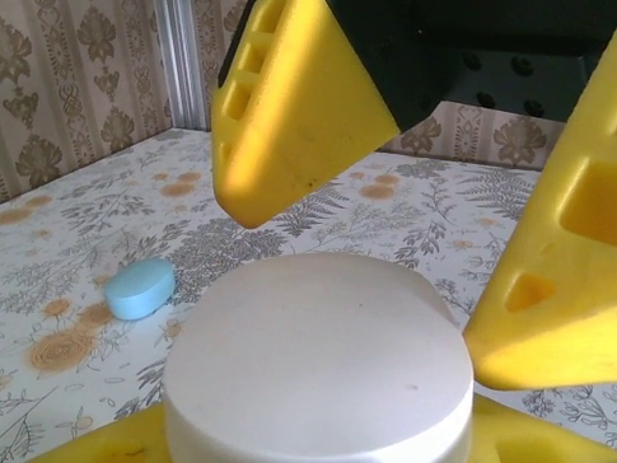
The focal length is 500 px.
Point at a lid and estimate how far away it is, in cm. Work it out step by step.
Pixel: (318, 379)
Edge pixels: (164, 388), (472, 388)
Apparent size = 472 - 164 = 308 px
Actual size ≈ 3.5 cm
Distance = focal length · actual size / apparent size = 500 · 3.5 / 308 = 5.7 cm
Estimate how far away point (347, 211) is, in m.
0.538
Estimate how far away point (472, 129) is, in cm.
69.3
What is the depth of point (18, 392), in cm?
31.5
